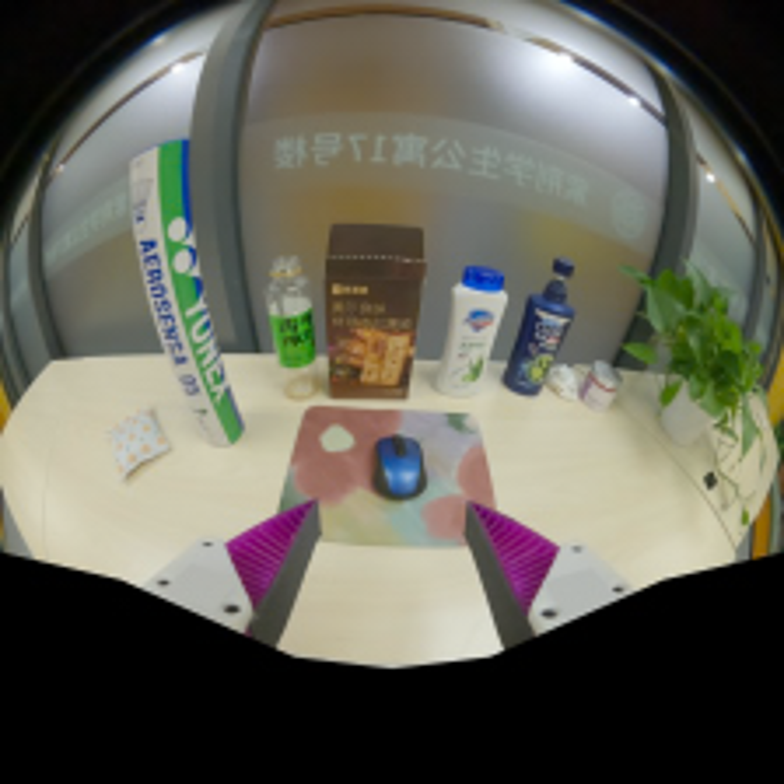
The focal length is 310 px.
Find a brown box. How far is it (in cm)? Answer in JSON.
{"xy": [372, 274], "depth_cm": 33.6}
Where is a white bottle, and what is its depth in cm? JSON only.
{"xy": [481, 299], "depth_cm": 37.3}
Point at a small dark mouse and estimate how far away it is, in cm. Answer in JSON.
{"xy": [397, 474], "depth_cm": 32.8}
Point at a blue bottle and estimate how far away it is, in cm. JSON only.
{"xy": [547, 316], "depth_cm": 39.7}
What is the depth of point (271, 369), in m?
0.511
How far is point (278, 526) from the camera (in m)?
0.121
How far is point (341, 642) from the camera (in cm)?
21.4
